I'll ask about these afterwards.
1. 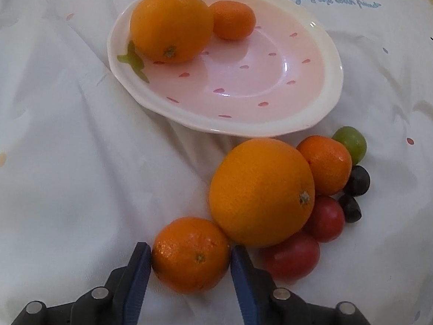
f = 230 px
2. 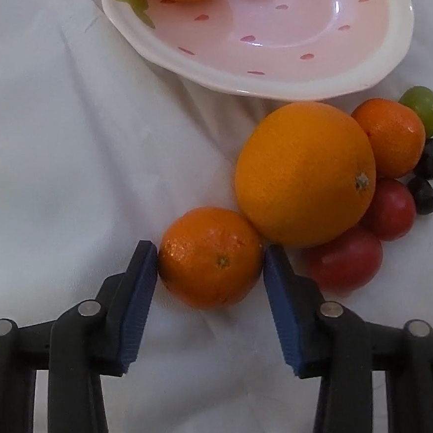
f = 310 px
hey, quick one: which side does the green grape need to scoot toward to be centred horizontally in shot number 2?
left
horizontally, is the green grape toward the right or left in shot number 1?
right
